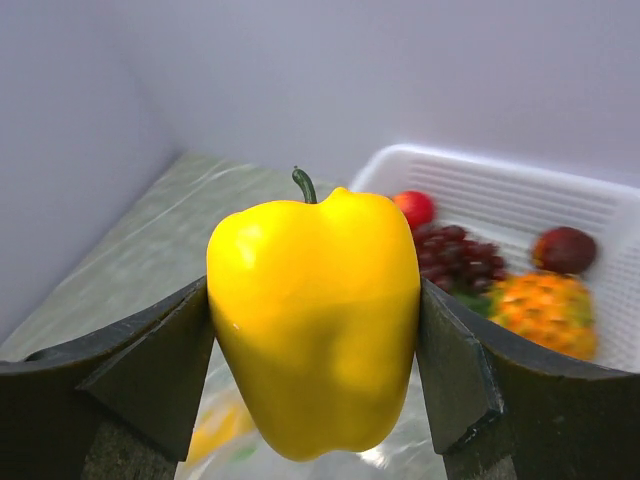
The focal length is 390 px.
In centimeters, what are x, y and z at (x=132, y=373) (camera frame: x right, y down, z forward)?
(-4.2, 2.9, 8.4)

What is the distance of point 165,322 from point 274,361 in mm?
35

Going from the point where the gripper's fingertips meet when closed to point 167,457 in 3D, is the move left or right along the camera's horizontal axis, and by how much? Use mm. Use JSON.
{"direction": "left", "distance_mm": 37}

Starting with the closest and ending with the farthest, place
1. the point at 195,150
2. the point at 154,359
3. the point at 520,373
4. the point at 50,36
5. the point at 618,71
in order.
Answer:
the point at 520,373 < the point at 154,359 < the point at 618,71 < the point at 50,36 < the point at 195,150

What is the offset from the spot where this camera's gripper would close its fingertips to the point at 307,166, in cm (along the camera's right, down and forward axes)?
(-3.2, -14.7, 55.8)

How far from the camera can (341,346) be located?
0.121 meters

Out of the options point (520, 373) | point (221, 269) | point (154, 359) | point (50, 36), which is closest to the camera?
point (520, 373)

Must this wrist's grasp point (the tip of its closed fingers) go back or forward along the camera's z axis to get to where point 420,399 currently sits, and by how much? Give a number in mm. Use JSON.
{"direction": "forward", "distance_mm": 299}

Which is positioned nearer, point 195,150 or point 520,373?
point 520,373

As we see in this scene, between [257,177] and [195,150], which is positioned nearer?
[257,177]

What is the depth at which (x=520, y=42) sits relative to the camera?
38.6 cm

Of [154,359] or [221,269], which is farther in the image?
[221,269]

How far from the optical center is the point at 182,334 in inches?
4.39

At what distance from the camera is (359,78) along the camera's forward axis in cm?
51.2

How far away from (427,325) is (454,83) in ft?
1.337

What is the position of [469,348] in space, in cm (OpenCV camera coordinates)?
(3.1, 2.4, 8.6)

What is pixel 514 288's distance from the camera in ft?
1.319

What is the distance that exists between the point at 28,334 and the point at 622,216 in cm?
87.3

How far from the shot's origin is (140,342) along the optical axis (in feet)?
0.289

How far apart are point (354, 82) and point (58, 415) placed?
522 mm

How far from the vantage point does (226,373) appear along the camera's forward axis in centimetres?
52.1

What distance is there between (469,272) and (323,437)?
37.3 centimetres

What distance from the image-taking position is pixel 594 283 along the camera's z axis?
476 millimetres

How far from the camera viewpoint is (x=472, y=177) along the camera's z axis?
20.68 inches

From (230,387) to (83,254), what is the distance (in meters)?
0.428

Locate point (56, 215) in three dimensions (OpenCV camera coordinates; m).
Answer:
(-0.478, -0.040, 0.684)

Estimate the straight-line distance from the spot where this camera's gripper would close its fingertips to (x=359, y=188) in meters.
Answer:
0.393
